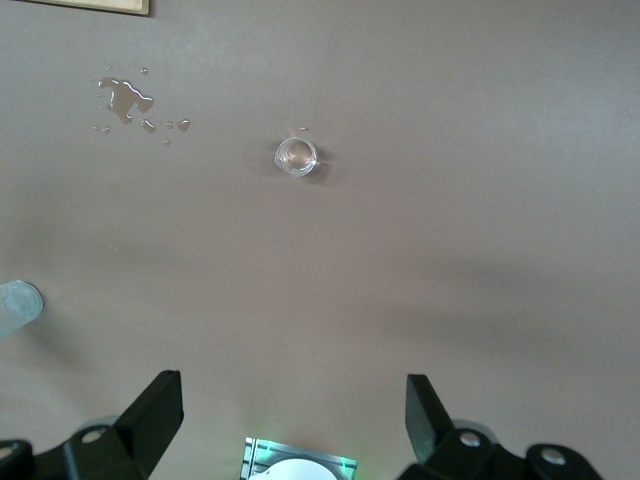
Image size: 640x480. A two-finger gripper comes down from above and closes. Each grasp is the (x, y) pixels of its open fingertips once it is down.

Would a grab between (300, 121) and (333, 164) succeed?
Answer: No

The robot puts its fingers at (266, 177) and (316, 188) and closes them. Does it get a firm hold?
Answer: No

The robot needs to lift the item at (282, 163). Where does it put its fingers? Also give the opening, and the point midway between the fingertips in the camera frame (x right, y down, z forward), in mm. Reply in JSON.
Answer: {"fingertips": [[289, 131], [306, 180]], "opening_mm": 70, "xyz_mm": [-34, -117, 528]}

